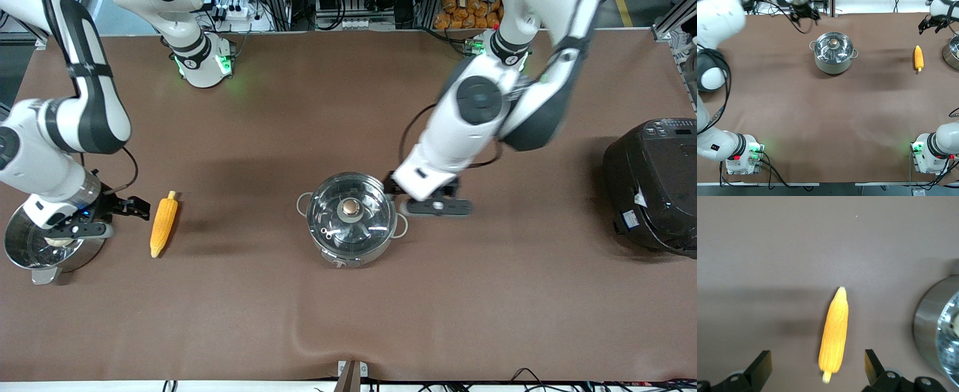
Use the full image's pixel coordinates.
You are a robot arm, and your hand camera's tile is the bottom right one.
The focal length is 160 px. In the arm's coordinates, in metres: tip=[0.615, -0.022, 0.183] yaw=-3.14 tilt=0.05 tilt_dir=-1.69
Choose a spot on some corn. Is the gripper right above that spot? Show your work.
Corn: at (835, 335)
Where the gripper would land: (822, 316)
Error right in the image ≈ 0.024 m
Error up in the image ≈ -0.026 m
Image right, in the arm's axes = (cos(yaw), sin(yaw)) = (cos(-3.14), sin(-3.14)) = (-1.000, -0.002)
Image up, in the arm's axes = (-sin(yaw), cos(yaw)) = (0.002, -1.000)
Move = error right × image right + error up × image up = 0.024 × (-1.000, -0.002) + (-0.026) × (0.002, -1.000) = (-0.024, 0.026) m
Target = tip + move = (0.615, -0.022) + (-0.024, 0.026) = (0.591, 0.004) m
Distance to move = √((-0.024)² + 0.026²) = 0.035 m
Lined up (within 0.02 m)? 0.035 ≥ 0.02, so no
